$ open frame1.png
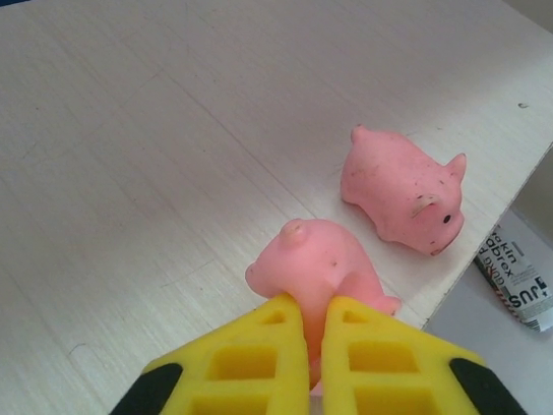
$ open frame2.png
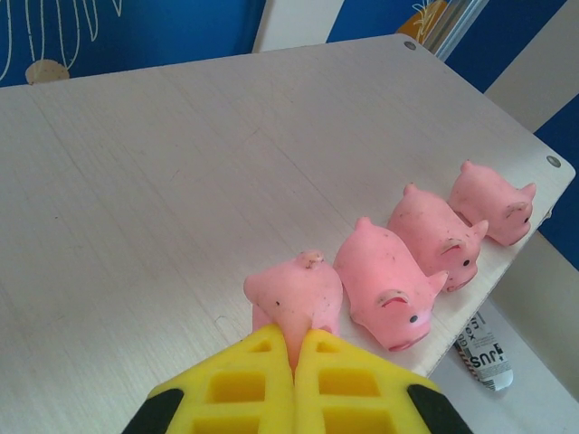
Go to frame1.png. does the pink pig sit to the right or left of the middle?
right
